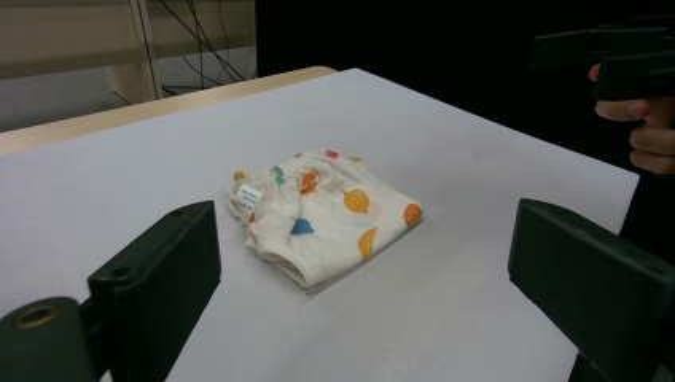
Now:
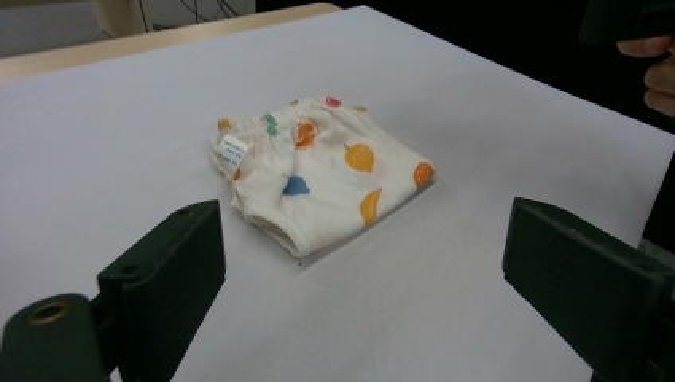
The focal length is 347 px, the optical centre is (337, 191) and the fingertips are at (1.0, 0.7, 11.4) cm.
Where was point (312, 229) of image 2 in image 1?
[318, 262]
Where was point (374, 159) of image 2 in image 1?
[369, 202]
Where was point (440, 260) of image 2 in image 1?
[430, 287]
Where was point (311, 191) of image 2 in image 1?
[315, 231]
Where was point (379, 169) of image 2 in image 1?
[374, 211]
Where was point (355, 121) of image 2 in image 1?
[352, 170]
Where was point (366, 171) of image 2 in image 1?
[363, 212]
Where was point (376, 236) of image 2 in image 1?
[373, 268]
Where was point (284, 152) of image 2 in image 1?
[290, 197]
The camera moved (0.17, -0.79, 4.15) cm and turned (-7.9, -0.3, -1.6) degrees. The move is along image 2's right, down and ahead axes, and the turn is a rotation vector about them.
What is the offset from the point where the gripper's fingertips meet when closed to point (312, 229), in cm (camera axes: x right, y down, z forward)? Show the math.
Match in image 1: (318, 262)
Lens distortion: small
With the camera's turn undone = (318, 262) rotated by (7.9, 0.3, 1.6) degrees = (319, 213)
Parallax in y = 213 − 229 = -16 px
Pixels from centre = 213 − 191 = 22 px
Depth = (focal length × move down − pixels from centre × move ahead) / parallax = (347 × (-0.79) − 22 × 4.15) / (-16) = (-274.13 − 91.3) / (-16) = -365.43 / (-16) = 22.8 cm
Right of the camera = (x − centre x) × depth / focal length = (312 − 337) × 22.8 / 347 = -1.6 cm
Down from the camera = (y − centre y) × depth / focal length = (229 − 191) × 22.8 / 347 = 2.5 cm
From the fingertips = (right, down, depth) − fingertips = (-1.6, 2.5, 22.8) − (1.0, 0.7, 11.4) = (-2.6, 1.8, 11.4) cm
Would closing now pinch that exact spot? no
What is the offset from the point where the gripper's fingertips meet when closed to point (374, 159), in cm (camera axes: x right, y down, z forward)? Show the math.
Match in image 1: (369, 202)
Lens distortion: small
With the camera's turn undone = (369, 202) rotated by (7.9, 0.3, 1.6) degrees = (371, 155)
Parallax in y = 155 − 159 = -4 px, too small to triangulate
Depth by eye ≈ 30.3 cm
Right of the camera = (x − centre x) × depth / focal length = (374 − 337) × 30.3 / 347 = 3.2 cm
Down from the camera = (y − centre y) × depth / focal length = (159 − 191) × 30.3 / 347 = -2.8 cm
From the fingertips = (right, down, depth) − fingertips = (3.2, -2.8, 30.3) − (1.0, 0.7, 11.4) = (2.2, -3.5, 18.9) cm
Would closing now pinch that exact spot? no
